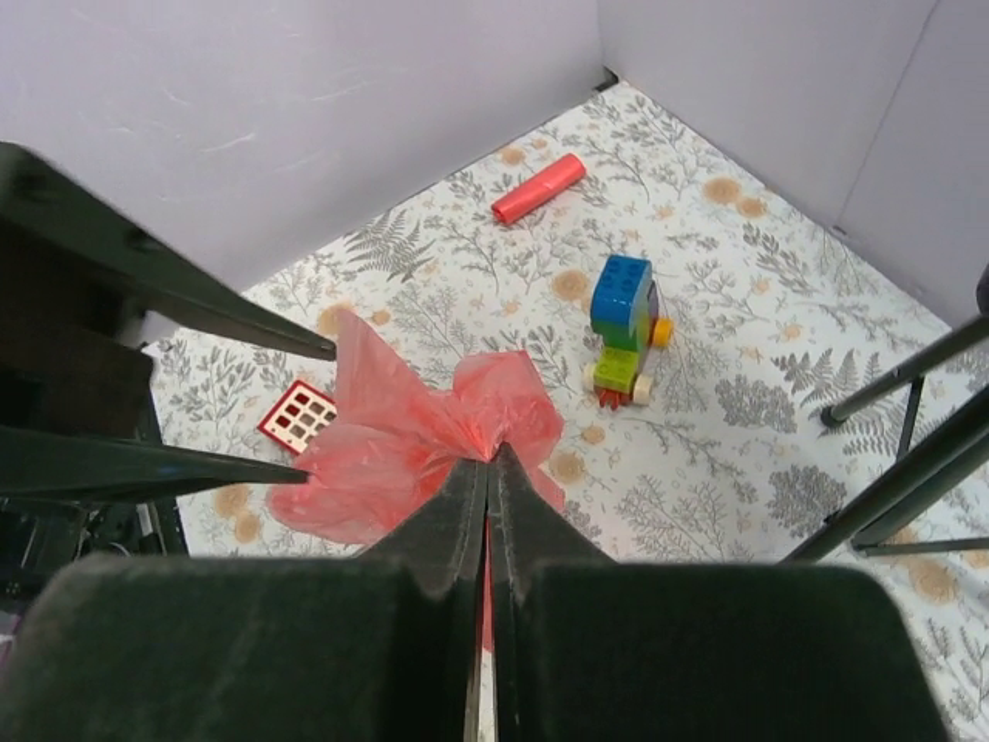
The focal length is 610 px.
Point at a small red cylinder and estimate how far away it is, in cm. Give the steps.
Location: (550, 181)
Opposite edges: (497, 217), (580, 161)
Size in the image = sqrt((580 - 497)^2 + (217 - 161)^2) = 100 px
Physical size: about 12.0 cm
Depth = focal length * physical size / size in the image = 610 * 12.0 / 100 = 73.2 cm
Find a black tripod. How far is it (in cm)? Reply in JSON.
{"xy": [924, 472], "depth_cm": 26.5}
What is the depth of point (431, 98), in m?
0.74
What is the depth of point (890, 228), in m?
0.55
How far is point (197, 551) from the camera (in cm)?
57.6
